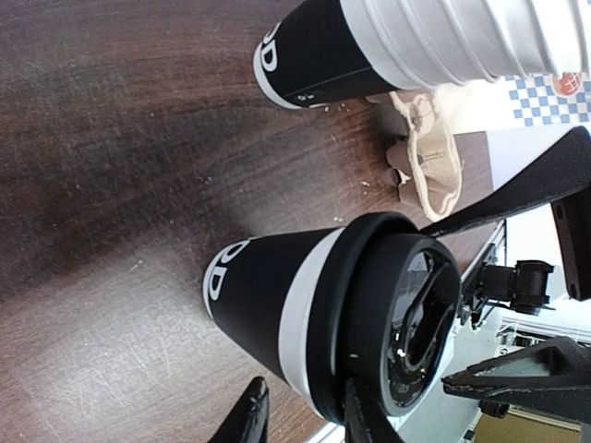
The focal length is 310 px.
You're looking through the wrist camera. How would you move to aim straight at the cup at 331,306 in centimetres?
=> Shift it 0.7 centimetres to the right and 3.0 centimetres up.
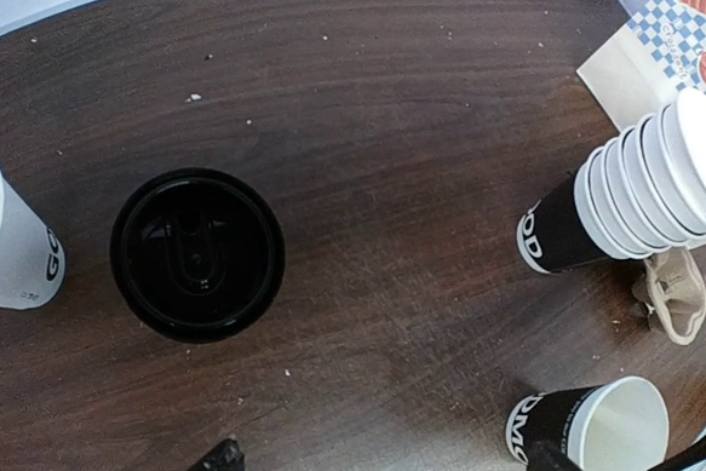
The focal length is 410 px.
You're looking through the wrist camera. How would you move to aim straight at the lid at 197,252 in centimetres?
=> Shift it 10.0 centimetres to the left and 0.5 centimetres up.
